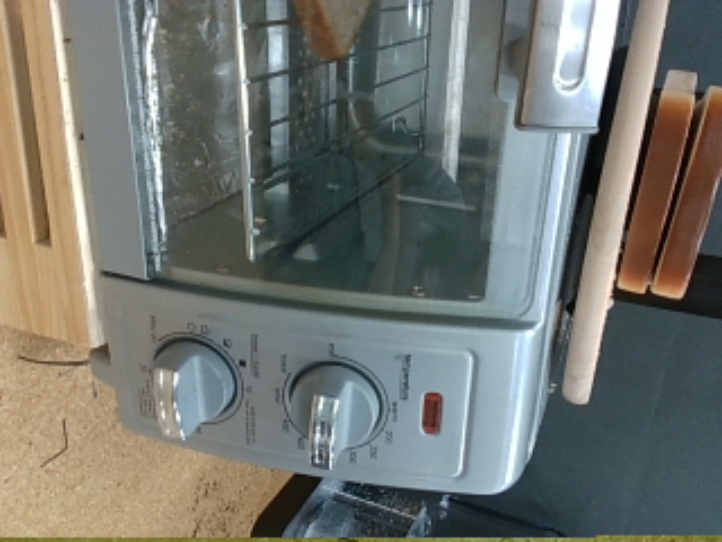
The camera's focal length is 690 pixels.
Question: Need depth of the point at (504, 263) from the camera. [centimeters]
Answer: 25.2

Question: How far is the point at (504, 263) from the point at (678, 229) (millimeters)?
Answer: 78

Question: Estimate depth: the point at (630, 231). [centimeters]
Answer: 28.3

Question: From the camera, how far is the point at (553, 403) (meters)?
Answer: 0.620

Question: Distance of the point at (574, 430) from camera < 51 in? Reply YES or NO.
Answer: YES.

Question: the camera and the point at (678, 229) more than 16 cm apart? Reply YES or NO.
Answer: YES.

